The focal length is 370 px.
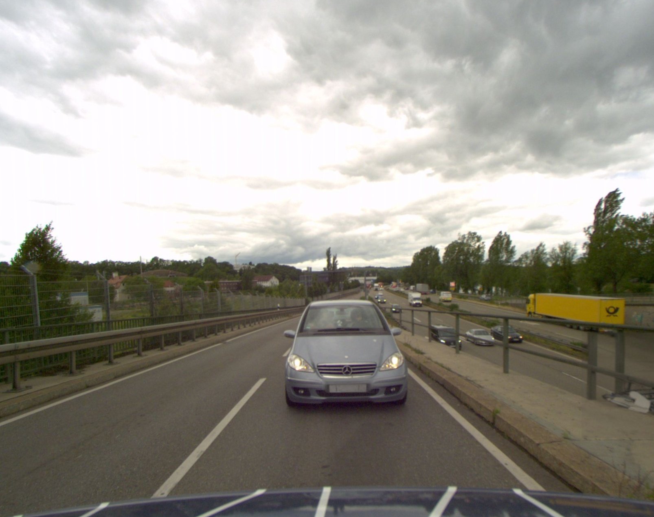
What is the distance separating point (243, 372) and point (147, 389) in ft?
7.04

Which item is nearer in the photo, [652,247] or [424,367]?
[424,367]

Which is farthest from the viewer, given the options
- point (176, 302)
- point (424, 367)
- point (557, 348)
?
point (557, 348)

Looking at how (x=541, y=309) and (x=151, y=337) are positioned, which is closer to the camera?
(x=151, y=337)

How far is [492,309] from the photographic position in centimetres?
6962

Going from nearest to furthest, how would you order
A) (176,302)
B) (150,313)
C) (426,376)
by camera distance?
1. (426,376)
2. (150,313)
3. (176,302)

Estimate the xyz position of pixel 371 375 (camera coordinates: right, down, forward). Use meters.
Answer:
(0.57, 1.57, 4.80)

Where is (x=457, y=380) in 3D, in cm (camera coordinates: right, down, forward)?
(232, 221, 645)

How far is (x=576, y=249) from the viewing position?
79579 millimetres

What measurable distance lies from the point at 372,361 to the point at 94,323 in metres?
8.09

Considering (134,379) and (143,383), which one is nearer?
(143,383)

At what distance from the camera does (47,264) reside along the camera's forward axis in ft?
36.2

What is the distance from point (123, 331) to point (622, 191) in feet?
268

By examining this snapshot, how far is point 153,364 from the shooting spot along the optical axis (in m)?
9.37

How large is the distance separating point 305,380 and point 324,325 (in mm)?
1761

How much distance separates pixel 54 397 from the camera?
615 centimetres

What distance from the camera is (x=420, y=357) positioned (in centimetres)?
894

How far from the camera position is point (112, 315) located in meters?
10.2

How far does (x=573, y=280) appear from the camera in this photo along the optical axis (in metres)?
79.8

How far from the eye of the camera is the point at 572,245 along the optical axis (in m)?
79.5

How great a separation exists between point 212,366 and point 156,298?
4612mm

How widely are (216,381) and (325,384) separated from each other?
12.8 feet

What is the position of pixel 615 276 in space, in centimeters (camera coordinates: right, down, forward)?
(4624, 316, 5970)
